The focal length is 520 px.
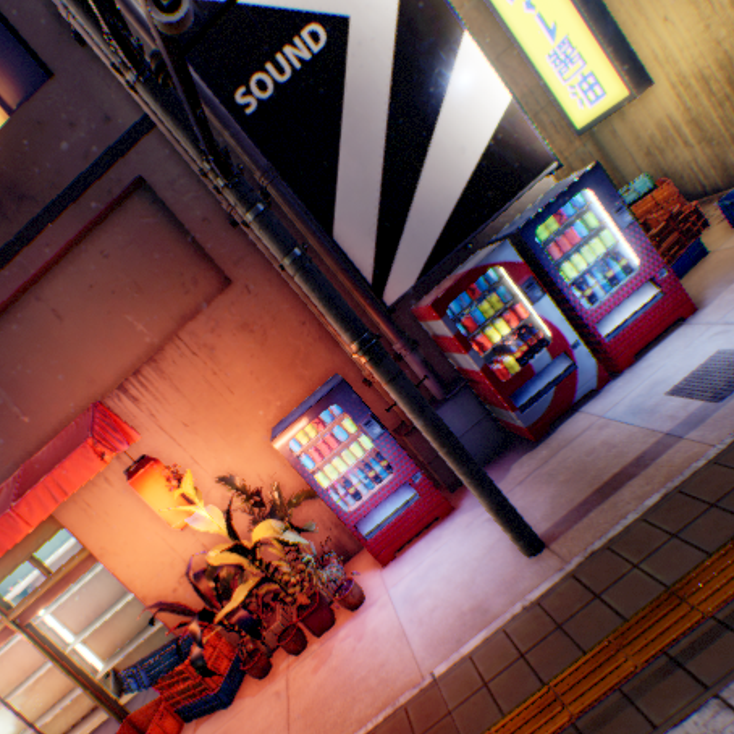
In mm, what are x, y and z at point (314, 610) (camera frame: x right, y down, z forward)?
(-611, 2819, 5650)

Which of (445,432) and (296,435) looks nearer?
(445,432)

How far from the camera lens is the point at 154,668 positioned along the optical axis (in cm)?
541

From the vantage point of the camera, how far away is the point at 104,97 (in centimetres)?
608

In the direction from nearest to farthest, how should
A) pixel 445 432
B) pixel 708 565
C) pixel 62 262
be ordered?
pixel 708 565
pixel 445 432
pixel 62 262

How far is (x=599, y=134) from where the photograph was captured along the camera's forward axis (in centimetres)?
1052

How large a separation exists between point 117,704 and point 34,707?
2886 millimetres

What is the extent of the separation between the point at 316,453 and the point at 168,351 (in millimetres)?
2273

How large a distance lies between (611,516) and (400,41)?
556 centimetres

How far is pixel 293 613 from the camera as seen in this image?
6.59 metres

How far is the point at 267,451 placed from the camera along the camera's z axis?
260 inches

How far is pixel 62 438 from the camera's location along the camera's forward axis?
591 centimetres

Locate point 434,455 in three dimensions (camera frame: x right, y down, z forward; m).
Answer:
(0.82, 1.14, 6.53)

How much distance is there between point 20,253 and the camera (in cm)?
601

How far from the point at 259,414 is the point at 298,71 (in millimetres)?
3992

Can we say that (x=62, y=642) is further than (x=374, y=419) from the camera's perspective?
Yes

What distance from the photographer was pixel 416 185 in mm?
6530

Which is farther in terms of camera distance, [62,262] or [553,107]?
[553,107]

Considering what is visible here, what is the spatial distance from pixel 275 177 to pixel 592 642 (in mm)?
5405

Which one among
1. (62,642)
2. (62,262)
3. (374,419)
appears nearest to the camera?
(374,419)

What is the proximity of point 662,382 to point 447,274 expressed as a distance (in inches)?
106

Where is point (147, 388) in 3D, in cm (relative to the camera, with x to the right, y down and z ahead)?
(-279, 29, 632)

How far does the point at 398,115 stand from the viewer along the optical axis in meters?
6.45
